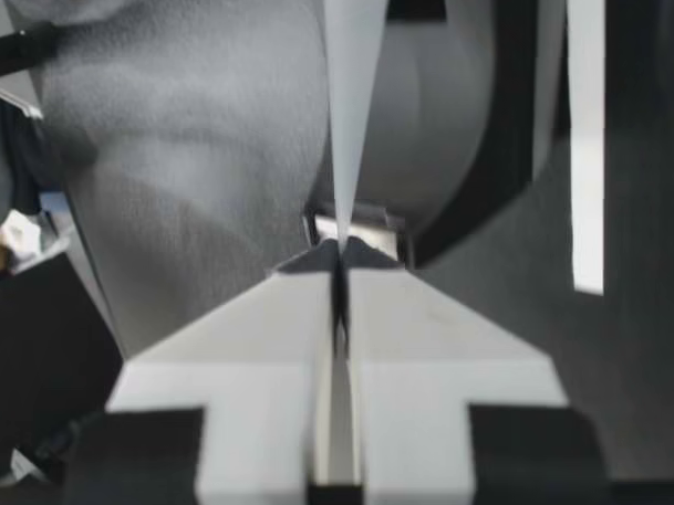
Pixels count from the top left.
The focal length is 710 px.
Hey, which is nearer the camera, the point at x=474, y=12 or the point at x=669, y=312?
The point at x=474, y=12 is closer.
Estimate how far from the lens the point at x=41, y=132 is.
Depth: 40.0 centimeters.
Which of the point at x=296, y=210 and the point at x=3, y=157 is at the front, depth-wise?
The point at x=296, y=210.
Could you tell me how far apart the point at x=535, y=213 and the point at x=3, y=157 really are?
Around 60.5 centimeters.
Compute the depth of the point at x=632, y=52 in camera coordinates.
That's 17.4 centimeters.
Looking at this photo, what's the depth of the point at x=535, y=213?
About 21.4 centimeters from the camera.
